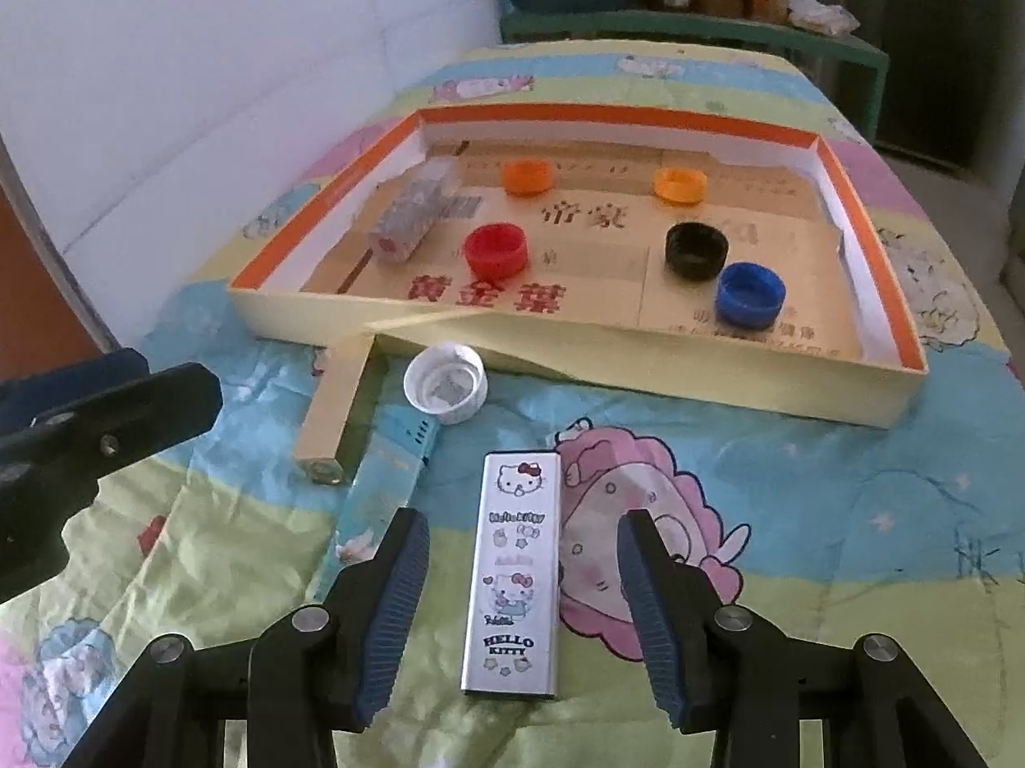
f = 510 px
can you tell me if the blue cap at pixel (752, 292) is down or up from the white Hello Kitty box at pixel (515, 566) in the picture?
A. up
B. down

A.

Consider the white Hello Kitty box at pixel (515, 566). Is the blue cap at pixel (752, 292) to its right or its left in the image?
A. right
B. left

A.

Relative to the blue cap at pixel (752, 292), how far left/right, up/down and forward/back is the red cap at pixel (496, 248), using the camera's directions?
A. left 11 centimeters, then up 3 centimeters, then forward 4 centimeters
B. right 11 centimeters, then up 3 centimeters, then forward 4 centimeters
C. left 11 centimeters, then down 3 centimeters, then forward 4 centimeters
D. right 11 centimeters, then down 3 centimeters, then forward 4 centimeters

A.

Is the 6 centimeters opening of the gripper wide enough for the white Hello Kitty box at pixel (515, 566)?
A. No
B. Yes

B.

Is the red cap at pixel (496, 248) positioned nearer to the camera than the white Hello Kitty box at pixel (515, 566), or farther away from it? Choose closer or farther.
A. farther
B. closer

A.

